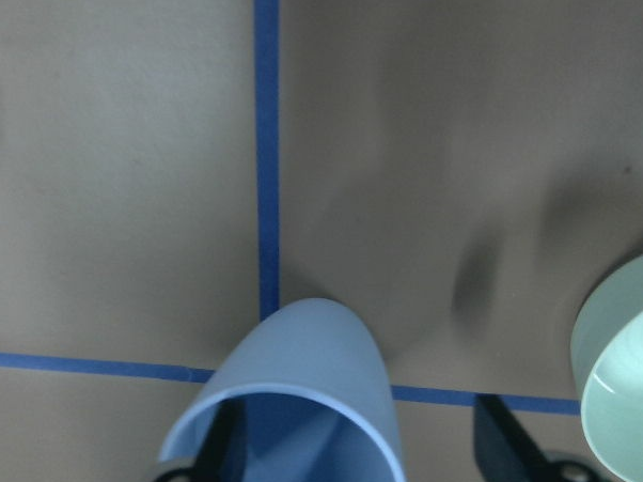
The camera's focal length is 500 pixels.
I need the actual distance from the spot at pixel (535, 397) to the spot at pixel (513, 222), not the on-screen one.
10.0 cm.
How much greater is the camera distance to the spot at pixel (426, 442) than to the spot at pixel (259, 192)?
5.4 cm.
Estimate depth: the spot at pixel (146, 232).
23.7 cm.
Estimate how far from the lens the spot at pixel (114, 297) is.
25.4 cm.
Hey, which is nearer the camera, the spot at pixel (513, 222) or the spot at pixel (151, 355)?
The spot at pixel (513, 222).
